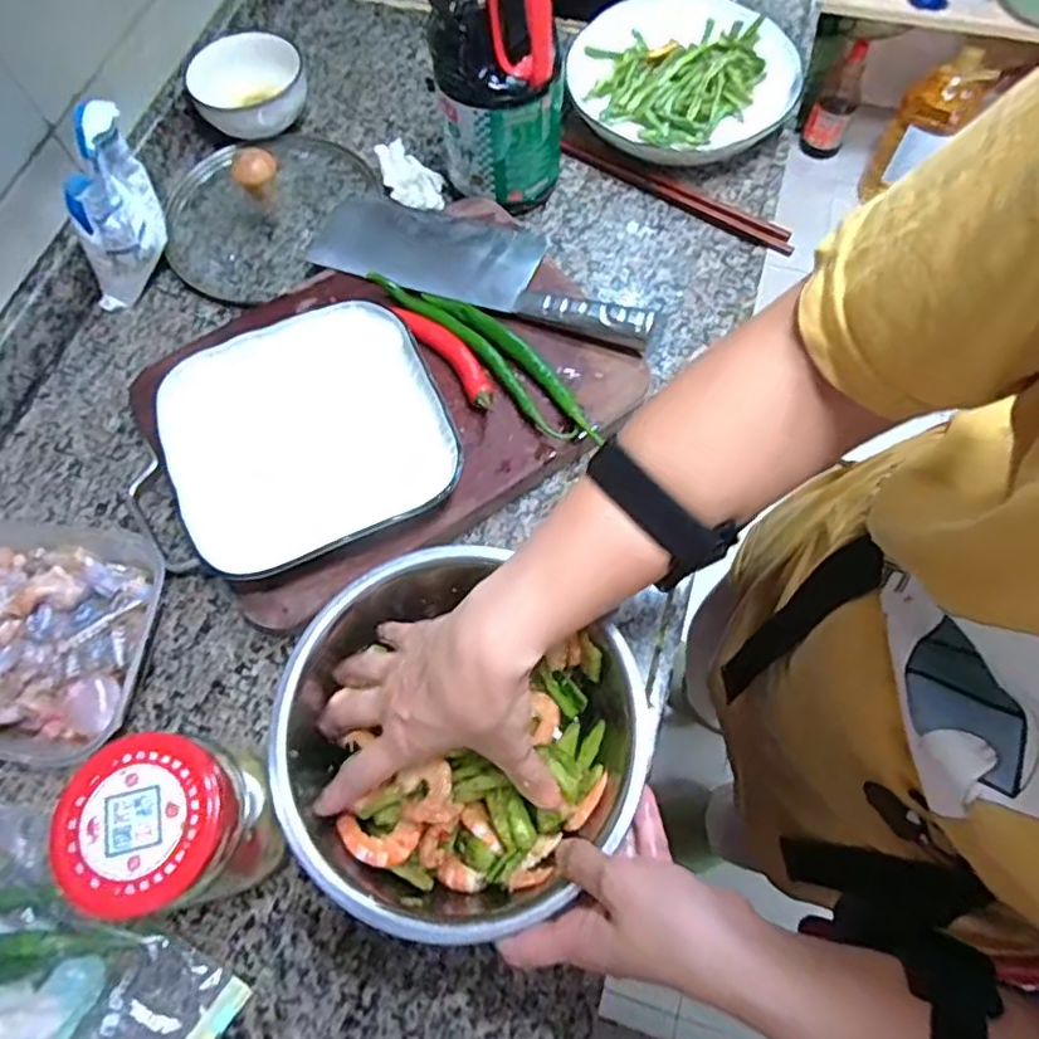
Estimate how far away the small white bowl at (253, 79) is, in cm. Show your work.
Edges: (184, 84), (307, 84)
Actual size ≈ 12.3 cm
Size in the image = 307 − 184 = 123 px
Focal length ≈ 700 px
Distance = focal length × actual size ÷ size in the image = 700 × 12.3 ÷ 123 = 70.0 cm
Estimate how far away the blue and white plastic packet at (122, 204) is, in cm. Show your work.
Edges: (77, 110), (143, 291)
Actual size ≈ 16.3 cm
Size in the image = √((143 − 77)² + (291 − 110)²) = 193 px
Distance = focal length × actual size ÷ size in the image = 700 × 16.3 ÷ 193 = 59.1 cm
